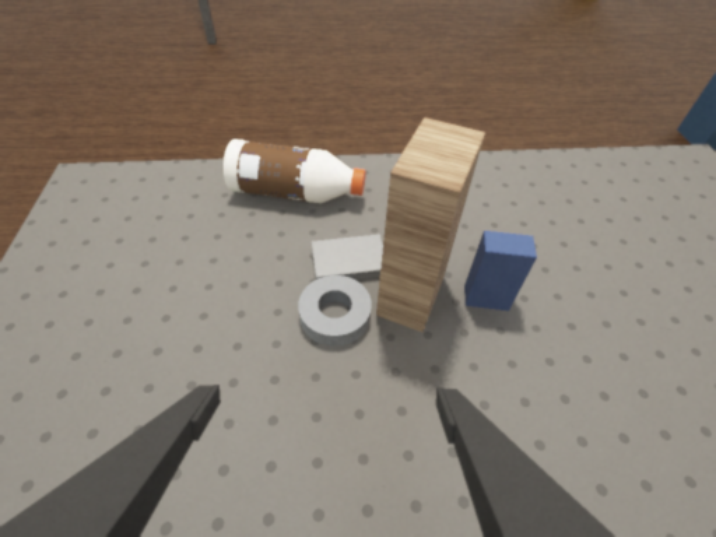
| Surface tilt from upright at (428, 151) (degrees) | 90 |
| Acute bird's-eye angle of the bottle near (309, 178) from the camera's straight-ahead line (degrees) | 82 |
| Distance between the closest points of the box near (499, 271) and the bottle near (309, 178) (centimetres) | 15 |
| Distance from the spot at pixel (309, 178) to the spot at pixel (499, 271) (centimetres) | 23 |
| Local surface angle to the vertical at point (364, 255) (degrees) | 90 |
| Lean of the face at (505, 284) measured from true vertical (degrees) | 0 |
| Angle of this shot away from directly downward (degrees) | 40 |
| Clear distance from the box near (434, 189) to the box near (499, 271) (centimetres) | 2 |
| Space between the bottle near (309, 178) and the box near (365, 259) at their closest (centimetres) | 6 |
